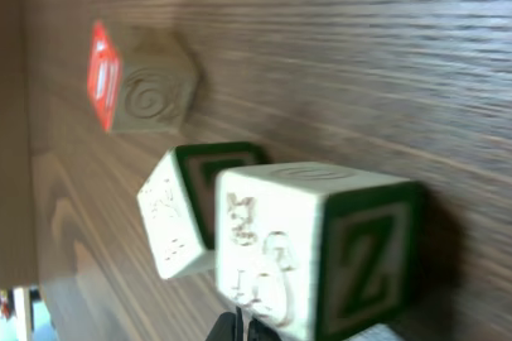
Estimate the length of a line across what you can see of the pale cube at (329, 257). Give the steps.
Actual size ~ 4.1 cm
Edge pixels: (217, 245), (408, 266)
Size in the image = sqrt((408 - 217)**2 + (266 - 245)**2) = 192 px
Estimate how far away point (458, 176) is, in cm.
7.8
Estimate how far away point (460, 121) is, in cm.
7.6
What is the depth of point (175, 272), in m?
0.12
